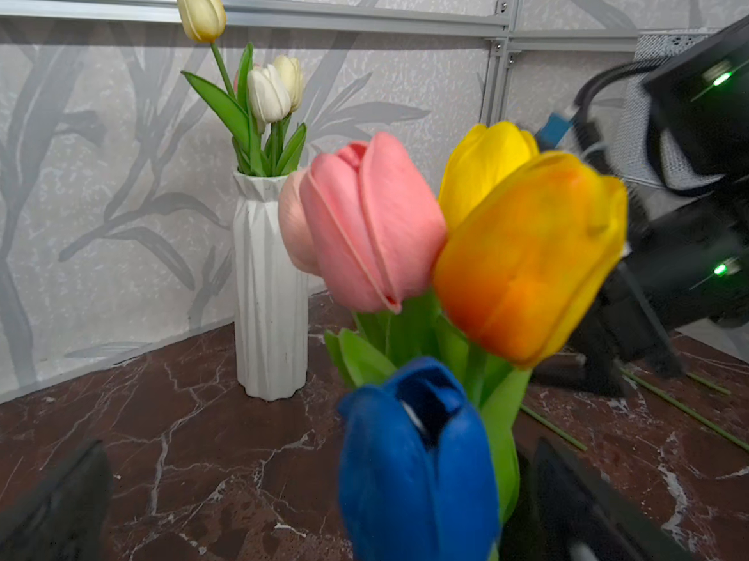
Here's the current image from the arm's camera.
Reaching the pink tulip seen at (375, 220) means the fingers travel 1.5 cm right, 3.8 cm up and 3.5 cm forward.
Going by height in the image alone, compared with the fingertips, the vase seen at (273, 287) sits higher.
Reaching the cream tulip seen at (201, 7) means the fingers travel 8.4 cm left, 7.5 cm up and 29.0 cm forward.
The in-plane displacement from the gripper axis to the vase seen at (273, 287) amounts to 4.3 cm left and 16.5 cm down.
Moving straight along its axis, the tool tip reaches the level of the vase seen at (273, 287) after 29.7 cm.
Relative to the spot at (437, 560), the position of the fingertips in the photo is higher.
